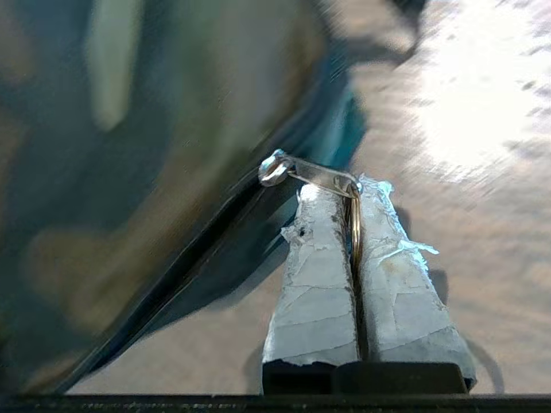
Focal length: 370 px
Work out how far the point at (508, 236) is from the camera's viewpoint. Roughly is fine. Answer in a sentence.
I'd estimate 24 cm.

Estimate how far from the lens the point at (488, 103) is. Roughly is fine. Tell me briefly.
Close to 23 cm.

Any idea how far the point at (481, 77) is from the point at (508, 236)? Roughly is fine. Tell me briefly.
roughly 11 cm

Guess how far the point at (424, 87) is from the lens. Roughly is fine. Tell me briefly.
Roughly 25 cm.

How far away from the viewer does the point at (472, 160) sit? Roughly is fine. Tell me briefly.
24 cm or so.

